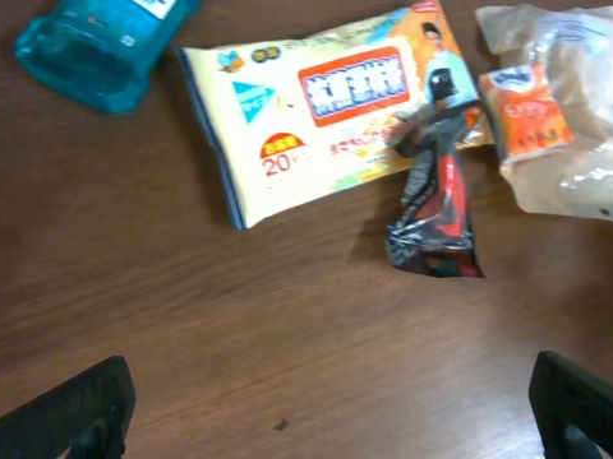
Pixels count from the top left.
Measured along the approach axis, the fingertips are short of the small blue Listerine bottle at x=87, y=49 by 0.23 metres.
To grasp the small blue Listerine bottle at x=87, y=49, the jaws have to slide left.
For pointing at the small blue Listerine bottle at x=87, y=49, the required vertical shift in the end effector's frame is up.
